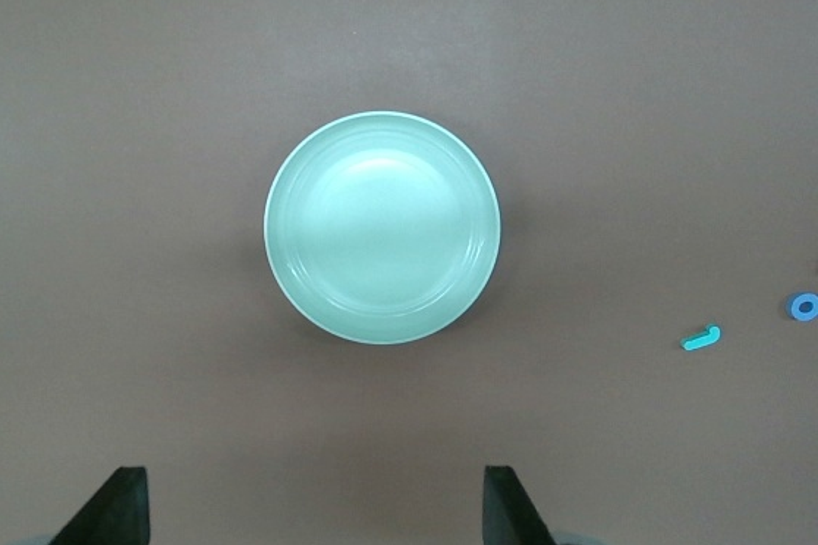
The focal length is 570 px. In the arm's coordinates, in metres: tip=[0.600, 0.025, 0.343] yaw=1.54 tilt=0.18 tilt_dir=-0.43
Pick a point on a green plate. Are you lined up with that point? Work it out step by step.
Green plate: at (383, 210)
Where the gripper would land: (368, 237)
Offset right in the image ≈ 0.013 m
Offset up in the image ≈ 0.023 m
Image right, in the arm's axes = (cos(yaw), sin(yaw)) = (cos(1.54), sin(1.54)) = (0.031, 1.000)
Image up, in the arm's axes = (-sin(yaw), cos(yaw)) = (-1.000, 0.031)
Move = offset right × image right + offset up × image up = 0.013 × (0.031, 1.000) + 0.023 × (-1.000, 0.031) = (-0.023, 0.014) m
Goal = tip + move = (0.600, 0.025) + (-0.023, 0.014) = (0.577, 0.039) m
Distance to move = √((-0.023)² + 0.014²) = 0.027 m
Lined up (within 0.02 m)? 0.027 ≥ 0.02, so no
